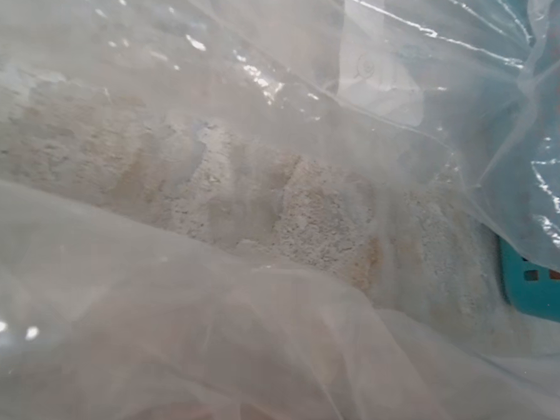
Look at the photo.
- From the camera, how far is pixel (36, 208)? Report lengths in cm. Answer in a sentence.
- Pixel (36, 208) appears at a camera distance of 10.2 cm.
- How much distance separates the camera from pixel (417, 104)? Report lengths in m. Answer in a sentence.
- Pixel (417, 104) is at a depth of 0.222 m.
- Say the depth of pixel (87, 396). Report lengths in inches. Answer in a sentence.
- Looking through the camera, pixel (87, 396) is about 4.0 in away.
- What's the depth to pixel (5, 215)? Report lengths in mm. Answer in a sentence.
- In camera coordinates, pixel (5, 215) has a depth of 97 mm.
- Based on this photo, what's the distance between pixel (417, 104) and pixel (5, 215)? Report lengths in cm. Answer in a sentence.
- Between pixel (417, 104) and pixel (5, 215), the distance is 19.2 cm.
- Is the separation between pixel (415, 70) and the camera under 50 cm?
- yes
